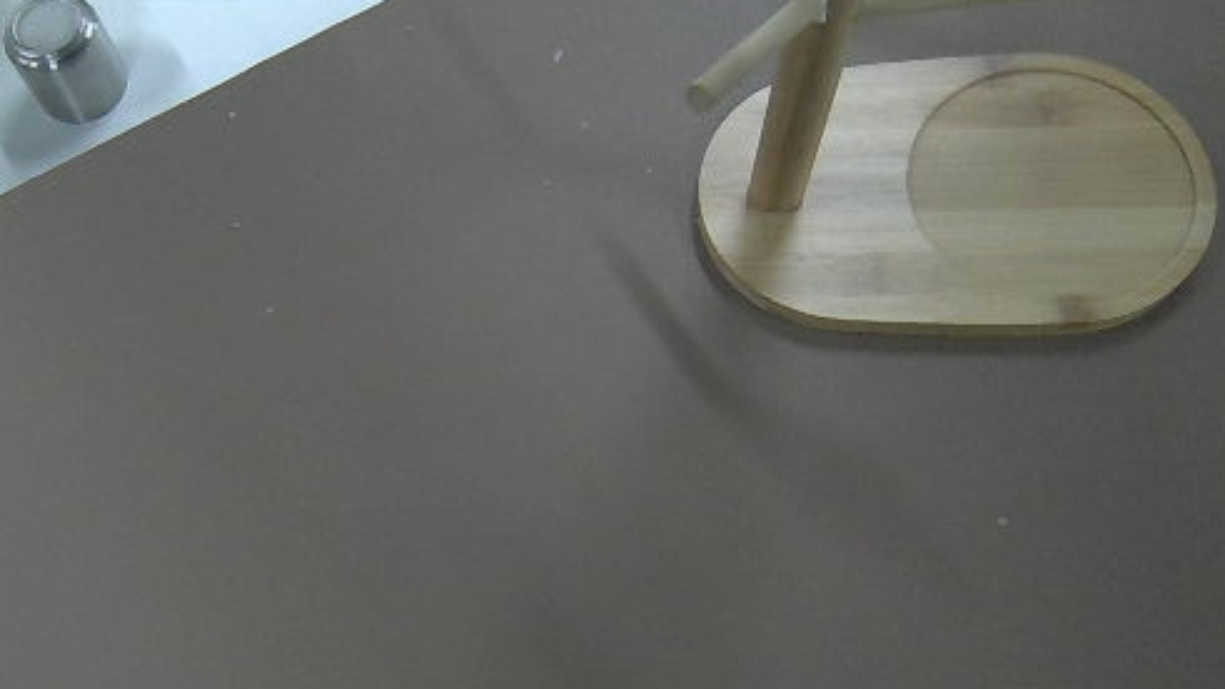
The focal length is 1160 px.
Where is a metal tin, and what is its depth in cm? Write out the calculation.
Position in the image: (63, 51)
Opposite edges: (25, 83), (107, 30)
Span in pixels = √((107 - 25)² + (83 - 30)²) = 98 px
Physical span ≈ 5.6 cm
Distance = focal length · physical span / span in pixels = 1160 · 5.6 / 98 = 66.3 cm
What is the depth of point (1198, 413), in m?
0.47
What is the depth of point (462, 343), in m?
0.52
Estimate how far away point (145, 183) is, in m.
0.56
